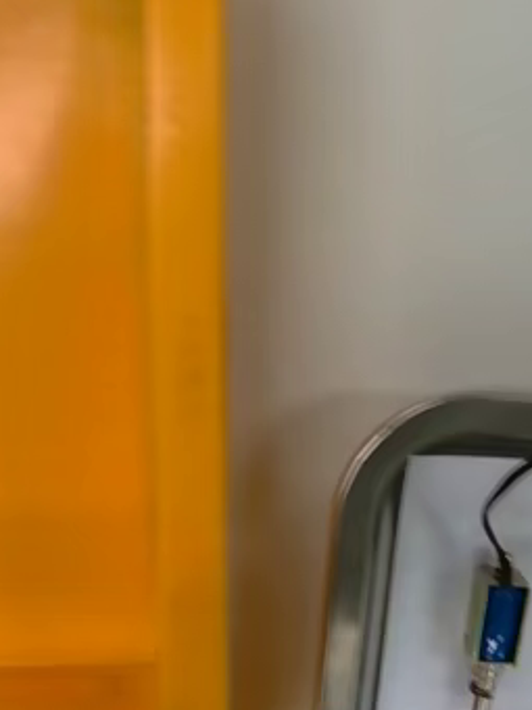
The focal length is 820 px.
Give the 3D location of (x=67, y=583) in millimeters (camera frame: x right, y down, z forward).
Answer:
(-64, 74, 260)

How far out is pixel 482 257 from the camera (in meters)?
0.252

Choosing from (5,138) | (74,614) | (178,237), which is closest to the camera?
(178,237)

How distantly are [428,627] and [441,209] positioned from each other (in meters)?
0.135

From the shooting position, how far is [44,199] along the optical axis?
0.790ft

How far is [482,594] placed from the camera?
25.6 centimetres

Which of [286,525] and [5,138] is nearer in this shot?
[5,138]

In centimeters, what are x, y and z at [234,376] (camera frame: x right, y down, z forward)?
(-1.0, 0.7, 25.4)

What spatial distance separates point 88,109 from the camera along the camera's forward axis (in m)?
0.238

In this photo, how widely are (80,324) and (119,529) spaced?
66mm

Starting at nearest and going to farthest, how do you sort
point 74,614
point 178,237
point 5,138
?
1. point 178,237
2. point 5,138
3. point 74,614

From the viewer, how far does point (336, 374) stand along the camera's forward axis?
0.255m

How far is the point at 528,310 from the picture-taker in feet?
0.837

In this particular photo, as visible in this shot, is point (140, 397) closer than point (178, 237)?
No

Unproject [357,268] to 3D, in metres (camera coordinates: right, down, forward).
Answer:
(0.028, -0.026, 0.251)

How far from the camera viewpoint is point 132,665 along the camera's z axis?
0.264 m

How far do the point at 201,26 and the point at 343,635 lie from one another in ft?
0.555

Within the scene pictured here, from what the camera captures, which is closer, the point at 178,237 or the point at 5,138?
the point at 178,237

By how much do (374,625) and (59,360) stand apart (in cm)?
13.2

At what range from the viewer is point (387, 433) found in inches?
9.03

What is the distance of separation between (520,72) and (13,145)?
148 mm

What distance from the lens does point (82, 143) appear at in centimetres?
23.9

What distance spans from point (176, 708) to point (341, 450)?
3.75 inches
